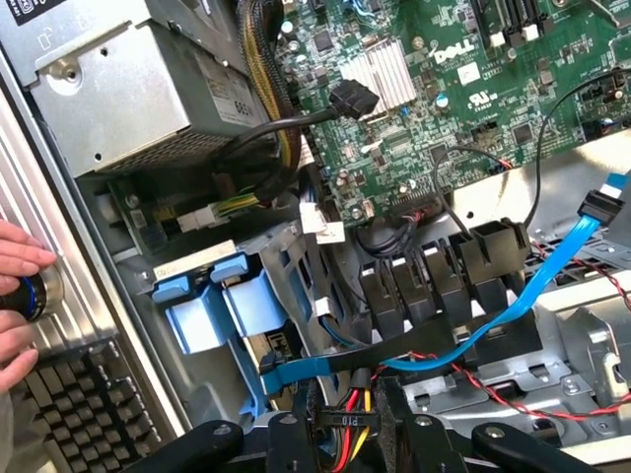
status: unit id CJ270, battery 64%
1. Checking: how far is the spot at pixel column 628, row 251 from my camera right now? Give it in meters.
0.228 m
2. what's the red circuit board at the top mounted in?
the circuit board is green, not red, and it's mounted in a metal computer case.
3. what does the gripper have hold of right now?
a black connector with coloured wires
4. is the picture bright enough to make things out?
yes, it's brightly lit
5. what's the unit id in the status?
CJ270
